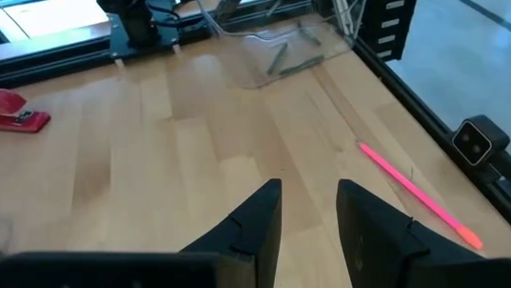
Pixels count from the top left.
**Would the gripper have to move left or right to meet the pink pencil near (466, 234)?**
right

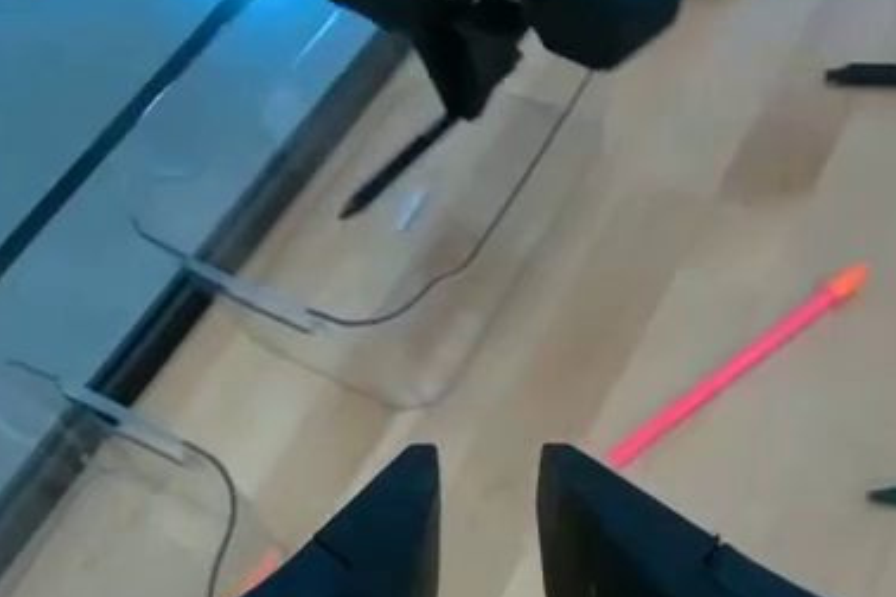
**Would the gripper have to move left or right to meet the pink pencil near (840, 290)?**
right

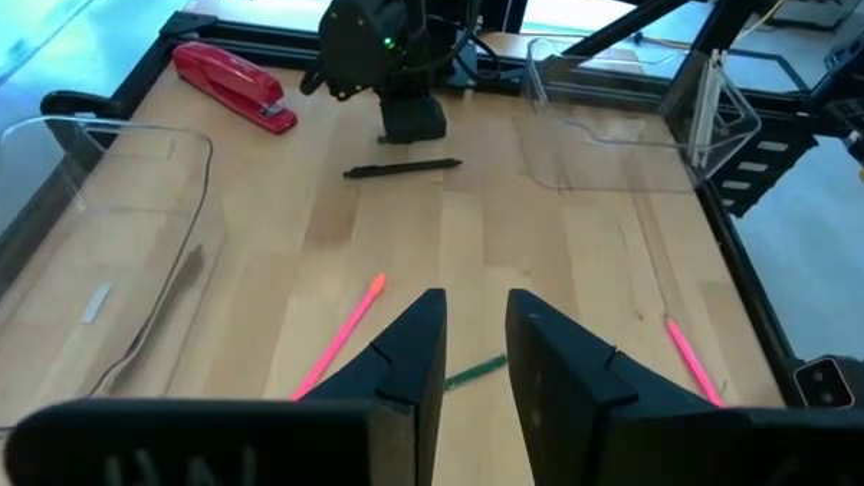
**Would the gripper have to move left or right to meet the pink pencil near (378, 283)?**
left

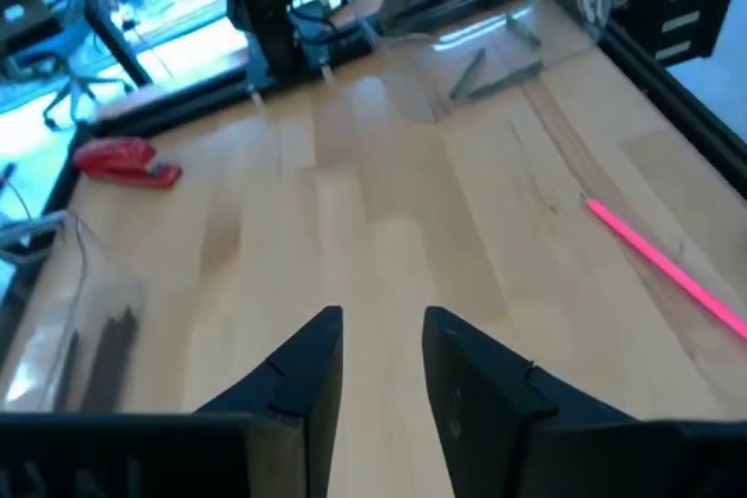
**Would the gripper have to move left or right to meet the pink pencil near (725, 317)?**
right

